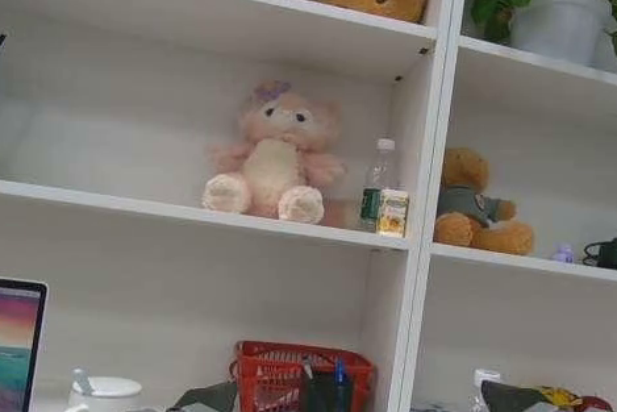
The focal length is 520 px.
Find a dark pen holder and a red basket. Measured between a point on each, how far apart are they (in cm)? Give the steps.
Dark pen holder: at (325, 400), depth ≈ 79.9 cm
Red basket: at (267, 370), depth ≈ 85.8 cm
Offset across the image ≈ 10.4 cm
Depth offset = 85.8 − 79.9 = 5.9 cm
Straight-line distance = √(offset across the image² + depth offset²) = √(10.4² + 5.9²) = 12.0 cm
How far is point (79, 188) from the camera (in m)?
0.963
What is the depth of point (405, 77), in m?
0.983
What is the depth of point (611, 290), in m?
1.186
